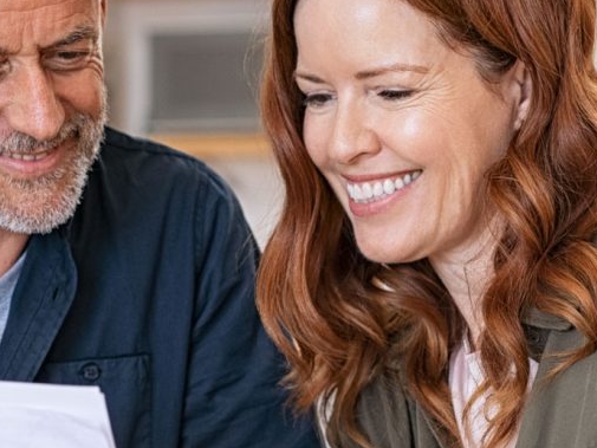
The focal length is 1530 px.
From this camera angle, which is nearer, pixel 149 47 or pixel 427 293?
pixel 427 293

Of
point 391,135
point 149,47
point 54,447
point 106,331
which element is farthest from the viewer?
point 149,47

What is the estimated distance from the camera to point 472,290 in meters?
1.64

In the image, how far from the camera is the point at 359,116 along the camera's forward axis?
1.52m

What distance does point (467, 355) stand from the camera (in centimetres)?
169

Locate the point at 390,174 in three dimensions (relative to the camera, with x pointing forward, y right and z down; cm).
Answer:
(153, 9, -5)

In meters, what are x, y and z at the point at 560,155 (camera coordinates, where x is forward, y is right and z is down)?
(1.54, 0.27, -0.07)

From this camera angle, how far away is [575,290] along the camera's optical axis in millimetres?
1475

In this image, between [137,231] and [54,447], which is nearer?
[54,447]

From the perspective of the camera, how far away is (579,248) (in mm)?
1510

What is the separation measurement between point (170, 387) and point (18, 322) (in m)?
0.19

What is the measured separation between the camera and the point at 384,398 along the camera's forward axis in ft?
5.66

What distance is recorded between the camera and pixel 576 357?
58.2 inches

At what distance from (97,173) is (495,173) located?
0.57 metres

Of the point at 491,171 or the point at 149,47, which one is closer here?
the point at 491,171

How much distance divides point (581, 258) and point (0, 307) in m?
0.68

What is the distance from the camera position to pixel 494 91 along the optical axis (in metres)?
1.54

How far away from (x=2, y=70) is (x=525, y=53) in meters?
0.56

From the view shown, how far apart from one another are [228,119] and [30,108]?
2.65 m

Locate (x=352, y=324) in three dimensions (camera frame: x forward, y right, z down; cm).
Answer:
(173, 6, 11)

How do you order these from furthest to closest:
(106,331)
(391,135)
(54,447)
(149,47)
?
(149,47), (106,331), (391,135), (54,447)

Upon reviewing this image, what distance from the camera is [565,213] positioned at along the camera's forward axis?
1.56 m

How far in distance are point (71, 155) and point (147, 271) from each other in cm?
21
